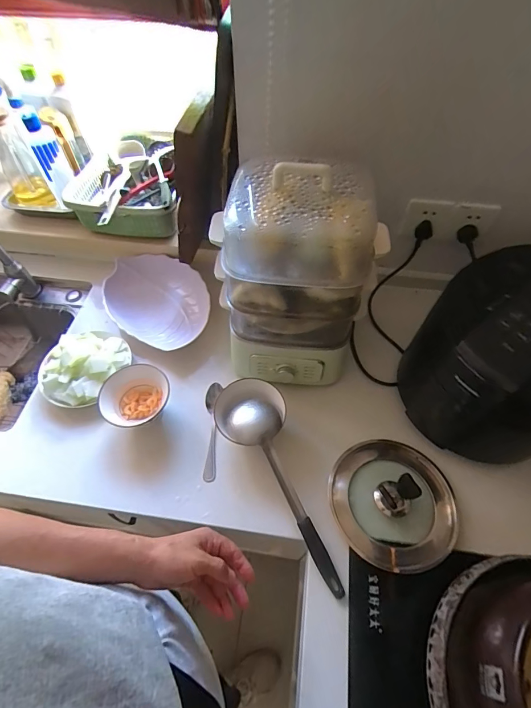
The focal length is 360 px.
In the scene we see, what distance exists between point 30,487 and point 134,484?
0.182 m

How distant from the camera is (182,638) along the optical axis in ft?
1.399

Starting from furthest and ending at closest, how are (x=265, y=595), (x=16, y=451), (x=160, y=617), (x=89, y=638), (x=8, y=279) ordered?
1. (x=265, y=595)
2. (x=8, y=279)
3. (x=16, y=451)
4. (x=160, y=617)
5. (x=89, y=638)

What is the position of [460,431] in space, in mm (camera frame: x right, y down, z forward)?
(317, 126, 589)

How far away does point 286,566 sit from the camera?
3.620ft

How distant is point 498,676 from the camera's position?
363 mm

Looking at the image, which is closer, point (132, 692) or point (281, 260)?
point (132, 692)

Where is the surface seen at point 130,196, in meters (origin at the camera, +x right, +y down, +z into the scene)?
(-0.309, -0.360, 0.829)

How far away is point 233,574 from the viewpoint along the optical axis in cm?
46.6

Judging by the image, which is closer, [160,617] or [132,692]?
[132,692]

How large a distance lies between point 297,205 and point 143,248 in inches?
18.44

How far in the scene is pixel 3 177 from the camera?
33.83 inches

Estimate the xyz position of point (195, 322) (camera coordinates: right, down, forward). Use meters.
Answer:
(-0.149, -0.066, 0.774)

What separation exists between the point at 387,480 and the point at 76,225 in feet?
2.730

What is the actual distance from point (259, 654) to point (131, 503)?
792 mm

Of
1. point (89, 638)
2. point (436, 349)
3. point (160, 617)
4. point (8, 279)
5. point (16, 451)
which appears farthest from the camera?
point (8, 279)

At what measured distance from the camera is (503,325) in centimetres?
49.4

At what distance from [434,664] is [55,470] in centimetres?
62.8

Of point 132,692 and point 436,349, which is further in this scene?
point 436,349

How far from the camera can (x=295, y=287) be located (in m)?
0.524

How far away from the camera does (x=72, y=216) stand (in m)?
0.807

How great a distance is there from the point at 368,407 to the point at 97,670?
53.0 cm

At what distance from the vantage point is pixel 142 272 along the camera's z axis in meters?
0.826
